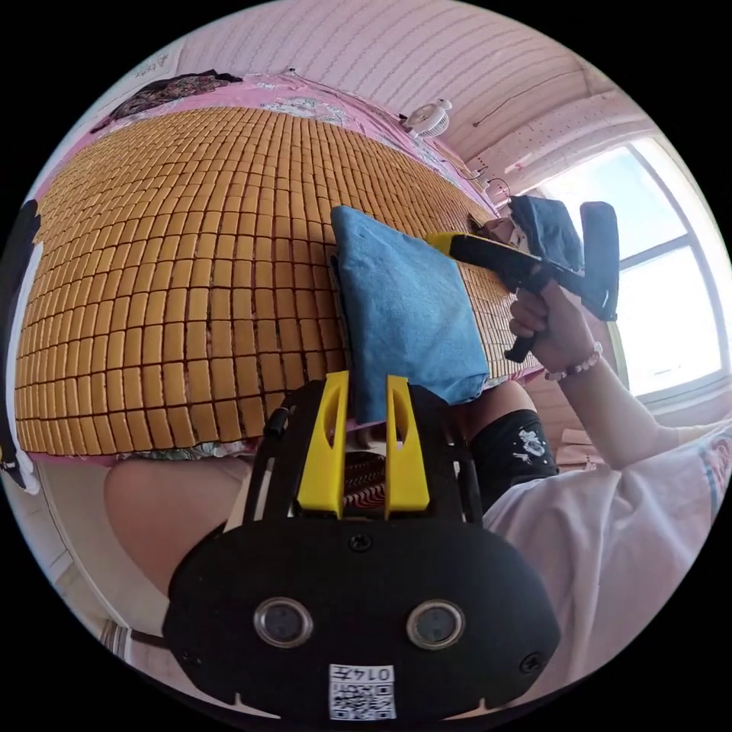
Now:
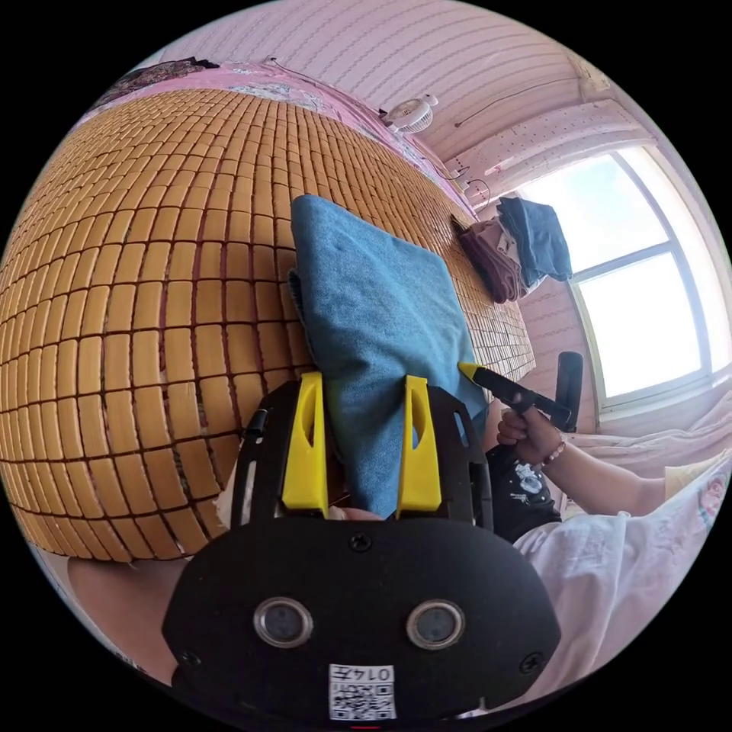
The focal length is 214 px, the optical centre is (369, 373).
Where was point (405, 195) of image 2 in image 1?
[423, 199]
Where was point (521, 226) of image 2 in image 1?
[530, 221]
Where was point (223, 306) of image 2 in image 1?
[292, 279]
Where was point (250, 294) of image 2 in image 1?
[310, 273]
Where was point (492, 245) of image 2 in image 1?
[504, 240]
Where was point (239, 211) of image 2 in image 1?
[297, 218]
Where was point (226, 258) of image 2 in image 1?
[293, 249]
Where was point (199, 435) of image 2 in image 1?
[275, 352]
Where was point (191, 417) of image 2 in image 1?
[271, 340]
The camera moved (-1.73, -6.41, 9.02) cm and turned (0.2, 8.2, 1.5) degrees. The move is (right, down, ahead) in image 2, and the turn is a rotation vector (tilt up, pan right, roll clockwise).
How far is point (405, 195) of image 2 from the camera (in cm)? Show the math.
In image 1: (423, 199)
Lens distortion: too large to triangulate
Estimated depth: about 44.1 cm
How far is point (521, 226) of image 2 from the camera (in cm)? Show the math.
In image 1: (530, 221)
Lens distortion: too large to triangulate
Estimated depth: about 45.8 cm
